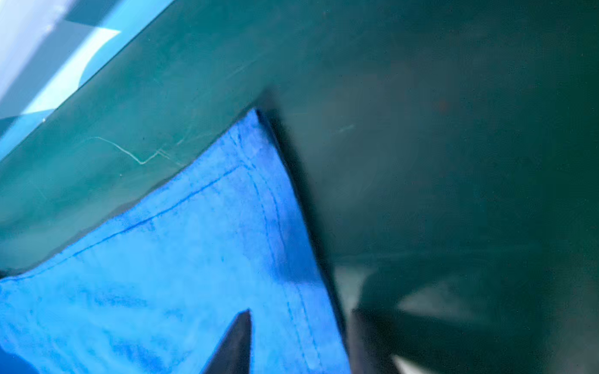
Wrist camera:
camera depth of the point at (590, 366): 7.0 centimetres
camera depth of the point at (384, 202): 8.8 centimetres
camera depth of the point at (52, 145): 20.0 centimetres
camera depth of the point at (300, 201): 10.3 centimetres
